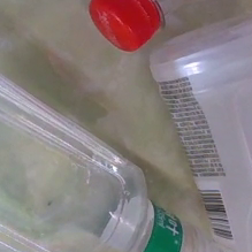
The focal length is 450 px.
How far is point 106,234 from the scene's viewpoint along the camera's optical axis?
187 millimetres

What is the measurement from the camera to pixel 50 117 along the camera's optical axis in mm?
179

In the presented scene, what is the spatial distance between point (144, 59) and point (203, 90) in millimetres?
57

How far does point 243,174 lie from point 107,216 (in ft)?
0.216

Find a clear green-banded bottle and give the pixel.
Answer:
(22, 182)

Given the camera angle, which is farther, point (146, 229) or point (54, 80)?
point (54, 80)

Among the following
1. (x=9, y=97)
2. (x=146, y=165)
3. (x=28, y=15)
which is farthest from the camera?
(x=146, y=165)

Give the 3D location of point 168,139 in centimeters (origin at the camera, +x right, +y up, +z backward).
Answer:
(2.4, -0.8, -25.3)

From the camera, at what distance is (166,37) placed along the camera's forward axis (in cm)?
24.8

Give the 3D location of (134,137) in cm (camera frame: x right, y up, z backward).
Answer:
(0.5, -0.6, -24.4)

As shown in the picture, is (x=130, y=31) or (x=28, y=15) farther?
(x=28, y=15)

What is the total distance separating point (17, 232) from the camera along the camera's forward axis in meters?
0.171

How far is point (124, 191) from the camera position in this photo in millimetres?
194

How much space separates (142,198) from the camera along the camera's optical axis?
0.199 meters

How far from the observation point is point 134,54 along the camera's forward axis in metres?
0.241

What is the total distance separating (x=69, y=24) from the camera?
0.227 meters

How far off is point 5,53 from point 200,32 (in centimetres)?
9.1

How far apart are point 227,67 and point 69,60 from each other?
0.080 m
